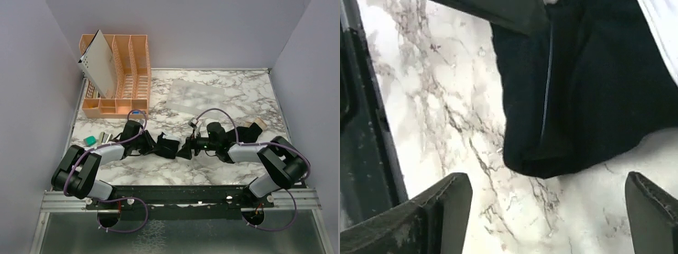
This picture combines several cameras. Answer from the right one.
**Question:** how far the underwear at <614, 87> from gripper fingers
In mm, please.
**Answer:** 59 millimeters.

